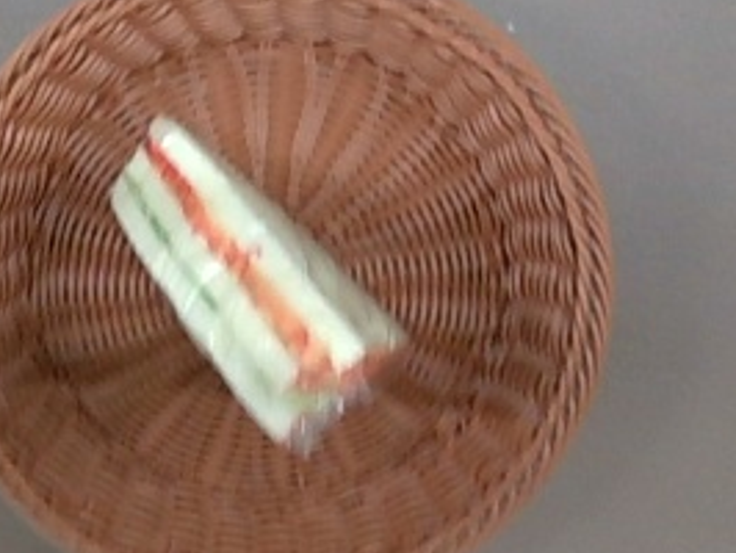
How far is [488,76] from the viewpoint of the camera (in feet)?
1.448

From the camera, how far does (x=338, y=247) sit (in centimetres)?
48.7

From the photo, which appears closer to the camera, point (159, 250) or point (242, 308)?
point (242, 308)

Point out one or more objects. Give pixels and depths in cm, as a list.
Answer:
- sandwich [253, 280]: 40.7 cm
- basket [37, 418]: 48.4 cm

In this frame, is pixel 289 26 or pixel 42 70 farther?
pixel 289 26

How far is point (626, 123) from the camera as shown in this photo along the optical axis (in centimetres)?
50.8

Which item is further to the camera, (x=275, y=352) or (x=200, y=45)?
(x=200, y=45)

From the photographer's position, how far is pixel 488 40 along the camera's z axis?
1.415ft

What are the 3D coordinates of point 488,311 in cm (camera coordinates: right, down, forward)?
(5.5, 1.6, 50.7)

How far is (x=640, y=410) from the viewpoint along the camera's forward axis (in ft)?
1.782

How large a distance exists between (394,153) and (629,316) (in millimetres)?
144

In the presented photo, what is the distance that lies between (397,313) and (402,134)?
0.270 ft

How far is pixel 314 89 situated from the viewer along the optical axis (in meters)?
0.474

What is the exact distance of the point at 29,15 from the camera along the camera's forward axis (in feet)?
1.546

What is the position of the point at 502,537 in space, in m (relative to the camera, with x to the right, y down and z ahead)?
(0.066, 0.132, 0.552)

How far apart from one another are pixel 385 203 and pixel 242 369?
0.124 m

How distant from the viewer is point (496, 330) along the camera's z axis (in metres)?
0.508

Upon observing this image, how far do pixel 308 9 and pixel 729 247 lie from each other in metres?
0.234
